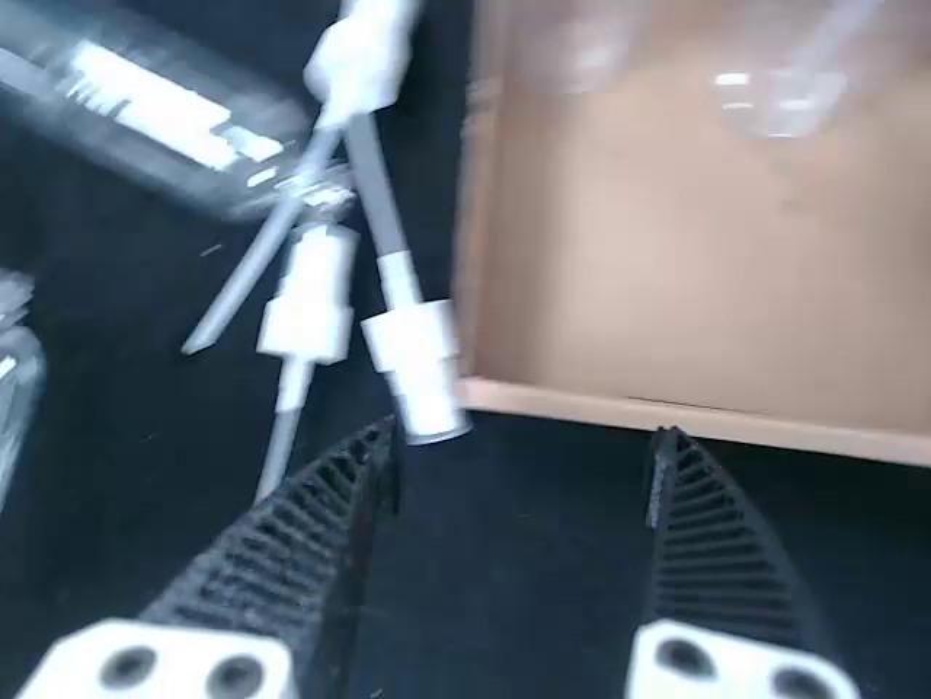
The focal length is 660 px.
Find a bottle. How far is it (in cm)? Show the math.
Position in the image: (105, 80)
Opposite edges: (109, 165), (171, 34)
Span in the image = sqrt((171 - 109)^2 + (165 - 34)^2) = 145 px
Physical span: about 4.6 cm
Distance = focal length * physical span / span in the image = 660 * 4.6 / 145 = 20.9 cm
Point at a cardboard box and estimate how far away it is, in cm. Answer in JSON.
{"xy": [666, 268], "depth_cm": 20.6}
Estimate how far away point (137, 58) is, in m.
0.210
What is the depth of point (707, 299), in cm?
20.6
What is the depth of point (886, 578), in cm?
20.8
